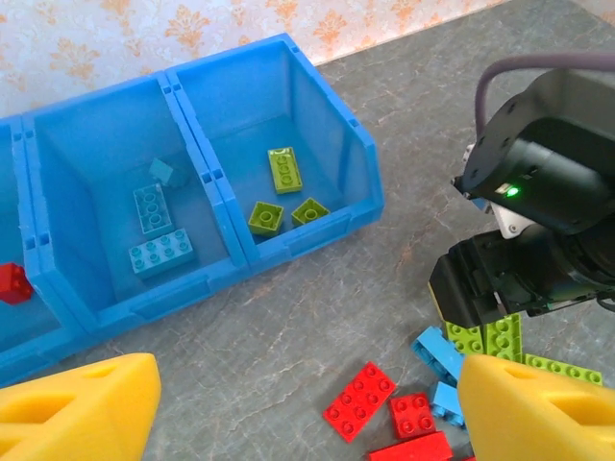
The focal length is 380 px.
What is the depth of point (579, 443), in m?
0.06
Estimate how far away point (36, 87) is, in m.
0.46
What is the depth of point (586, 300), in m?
0.27
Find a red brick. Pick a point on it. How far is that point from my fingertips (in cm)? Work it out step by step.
Where the fingertips would meet: pixel (307, 371), depth ≈ 9.4 cm
Red brick: pixel (359, 400), depth ≈ 32.7 cm
Forward = object depth - fingertip depth = 32.7 - 9.4 = 23.3 cm
Right of the fingertips ≈ 4.8 cm
Down from the fingertips ≈ 11.3 cm
Straight-line distance = √(forward² + right² + down²) = √(23.3² + 4.8² + 11.3²) = 26.3 cm
